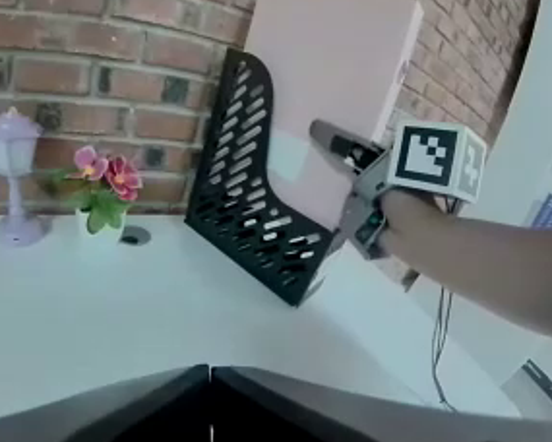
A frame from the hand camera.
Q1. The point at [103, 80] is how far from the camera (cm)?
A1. 35.2 cm

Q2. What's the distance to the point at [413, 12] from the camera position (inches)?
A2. 11.7 in

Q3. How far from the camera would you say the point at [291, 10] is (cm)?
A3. 37.4 cm

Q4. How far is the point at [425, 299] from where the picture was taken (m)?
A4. 1.347 m

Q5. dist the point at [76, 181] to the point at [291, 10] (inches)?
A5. 14.9 in

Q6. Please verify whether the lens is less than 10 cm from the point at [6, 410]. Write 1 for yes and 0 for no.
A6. 0

